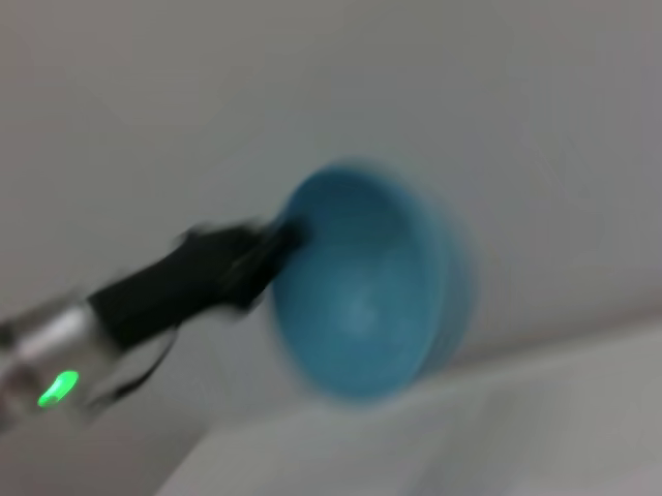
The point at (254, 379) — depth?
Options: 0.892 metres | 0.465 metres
0.892 metres
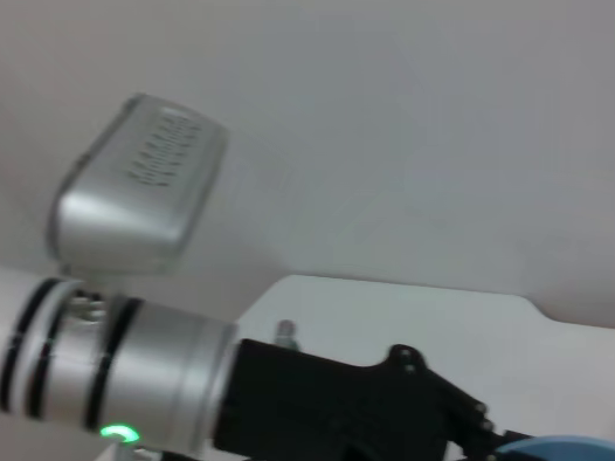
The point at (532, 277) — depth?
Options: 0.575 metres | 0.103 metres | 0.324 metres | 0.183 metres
0.575 metres
